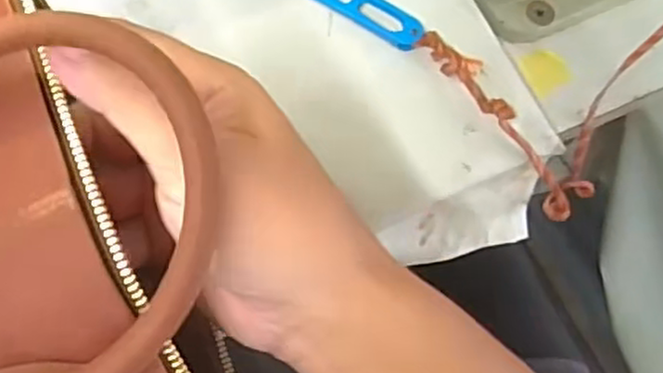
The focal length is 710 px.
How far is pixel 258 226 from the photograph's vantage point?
21.0 centimetres

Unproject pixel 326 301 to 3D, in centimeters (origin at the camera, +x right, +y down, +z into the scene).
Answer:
(-0.2, 3.4, 22.1)

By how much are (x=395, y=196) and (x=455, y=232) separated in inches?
2.35

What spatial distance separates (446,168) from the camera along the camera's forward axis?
1.202ft

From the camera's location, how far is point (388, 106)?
1.215 ft

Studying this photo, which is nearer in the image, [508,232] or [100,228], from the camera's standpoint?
[100,228]

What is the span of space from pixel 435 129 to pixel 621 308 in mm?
480

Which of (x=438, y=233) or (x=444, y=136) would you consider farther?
(x=438, y=233)

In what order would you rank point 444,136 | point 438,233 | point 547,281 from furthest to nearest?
point 547,281 > point 438,233 > point 444,136

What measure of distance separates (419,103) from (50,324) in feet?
0.739

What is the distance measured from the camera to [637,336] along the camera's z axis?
2.534 ft

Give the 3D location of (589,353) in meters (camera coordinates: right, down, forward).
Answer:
(0.325, 0.210, 0.999)

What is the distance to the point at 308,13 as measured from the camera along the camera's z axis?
0.376 metres

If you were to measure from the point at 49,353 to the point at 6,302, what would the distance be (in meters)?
0.020

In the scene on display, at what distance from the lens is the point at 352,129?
0.372 m

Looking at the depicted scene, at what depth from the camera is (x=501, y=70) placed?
0.381 meters

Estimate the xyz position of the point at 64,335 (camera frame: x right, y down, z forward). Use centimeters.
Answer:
(-7.9, 4.4, 20.5)

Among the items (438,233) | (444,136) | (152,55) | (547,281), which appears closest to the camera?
(152,55)

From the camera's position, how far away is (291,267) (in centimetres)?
21.4

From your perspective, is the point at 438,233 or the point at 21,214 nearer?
the point at 21,214

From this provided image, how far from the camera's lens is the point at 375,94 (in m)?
0.371

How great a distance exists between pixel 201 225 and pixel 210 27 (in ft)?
0.672

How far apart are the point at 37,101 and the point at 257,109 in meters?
0.070
